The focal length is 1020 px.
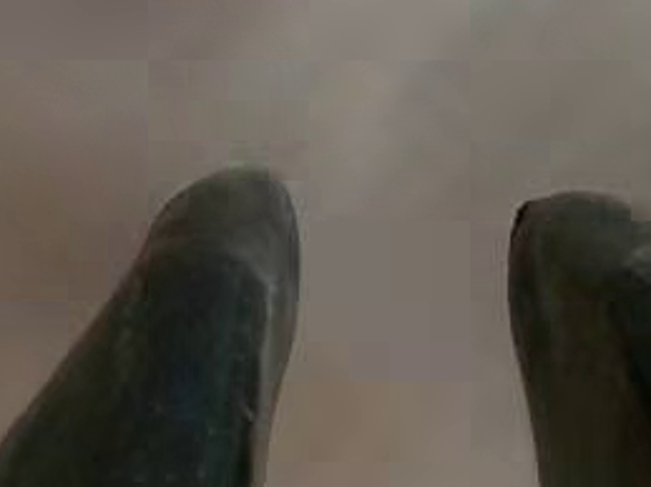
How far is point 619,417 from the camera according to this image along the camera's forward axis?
2.73 inches

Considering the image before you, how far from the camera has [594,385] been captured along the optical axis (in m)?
0.073

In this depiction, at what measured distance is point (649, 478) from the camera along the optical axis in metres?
0.065

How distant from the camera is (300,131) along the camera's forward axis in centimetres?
15.4

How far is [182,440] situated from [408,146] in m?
0.102

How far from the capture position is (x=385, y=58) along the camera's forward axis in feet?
0.481

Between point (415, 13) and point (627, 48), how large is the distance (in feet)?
0.107

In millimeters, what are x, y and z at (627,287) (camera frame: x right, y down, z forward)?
(22, 3, 74)

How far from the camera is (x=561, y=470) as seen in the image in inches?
3.16

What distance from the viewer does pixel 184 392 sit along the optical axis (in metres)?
0.063

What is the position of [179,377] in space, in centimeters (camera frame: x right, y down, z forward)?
(-0.9, 0.8, 6.3)

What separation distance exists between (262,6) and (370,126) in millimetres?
26

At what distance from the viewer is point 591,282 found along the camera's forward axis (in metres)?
0.077

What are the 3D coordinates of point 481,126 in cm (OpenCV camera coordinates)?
(2.4, -1.8, 15.5)

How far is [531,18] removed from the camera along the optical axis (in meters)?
0.144
